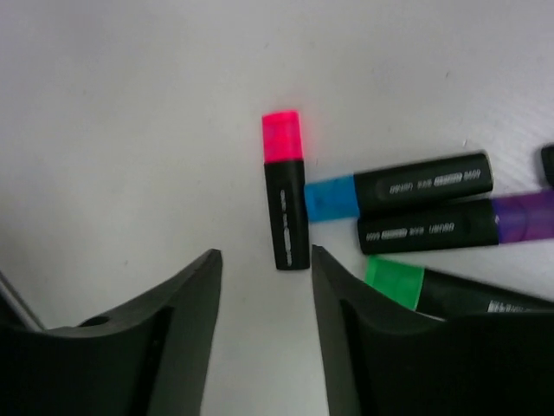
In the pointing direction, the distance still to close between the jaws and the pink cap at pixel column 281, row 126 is 4 in.
